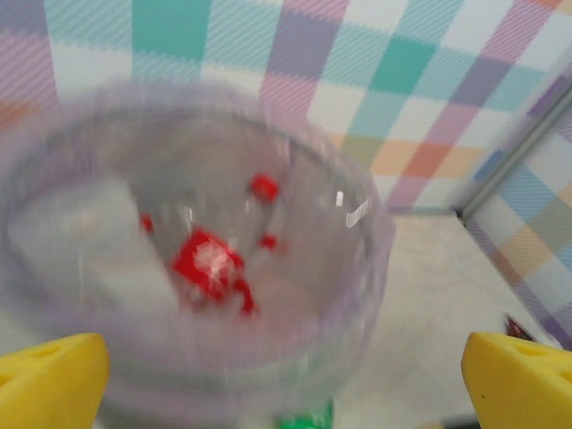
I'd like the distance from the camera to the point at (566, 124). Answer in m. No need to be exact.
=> about 0.72 m
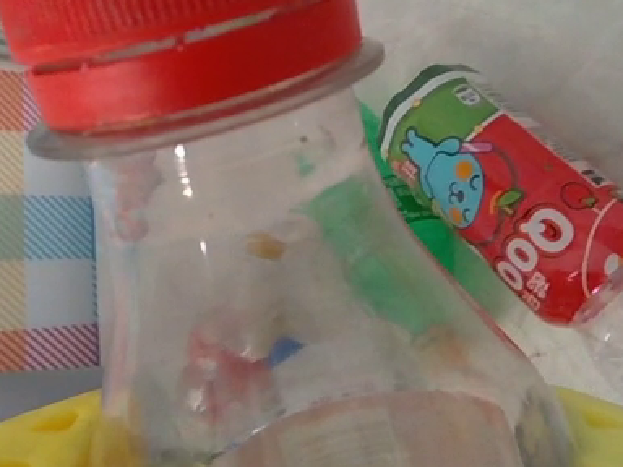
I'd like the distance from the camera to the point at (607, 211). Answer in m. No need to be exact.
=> about 0.24 m
